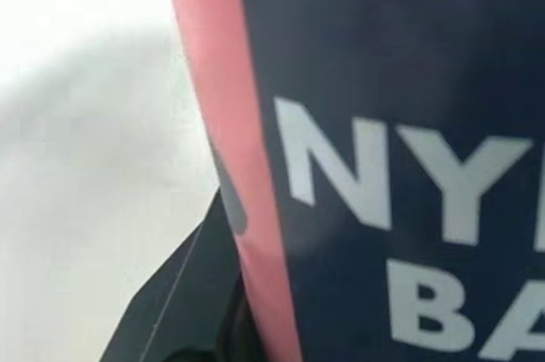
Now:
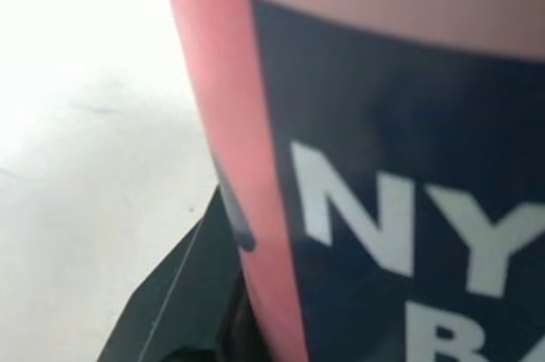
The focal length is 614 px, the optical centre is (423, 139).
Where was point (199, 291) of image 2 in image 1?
on the gripper
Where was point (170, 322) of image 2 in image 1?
on the gripper
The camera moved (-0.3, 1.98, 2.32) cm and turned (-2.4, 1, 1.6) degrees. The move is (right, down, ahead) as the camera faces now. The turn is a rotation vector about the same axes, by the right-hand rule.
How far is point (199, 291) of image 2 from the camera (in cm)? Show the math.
Match in image 1: it moves with the camera, so can't triangulate
Estimated depth ≈ 6.2 cm
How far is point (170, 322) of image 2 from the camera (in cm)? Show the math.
Match in image 1: it moves with the camera, so can't triangulate
Estimated depth ≈ 5.9 cm
